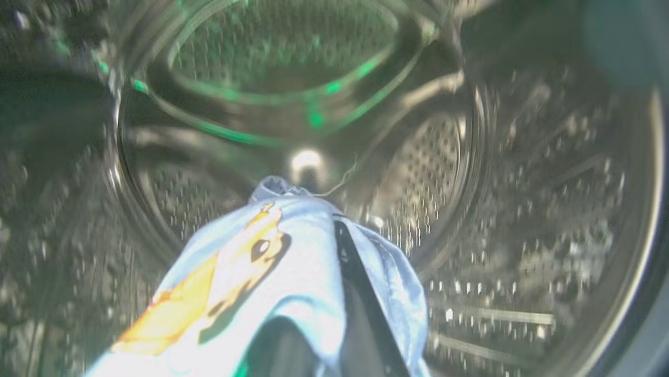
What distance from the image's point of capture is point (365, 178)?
355mm

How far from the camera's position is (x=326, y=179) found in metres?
0.35
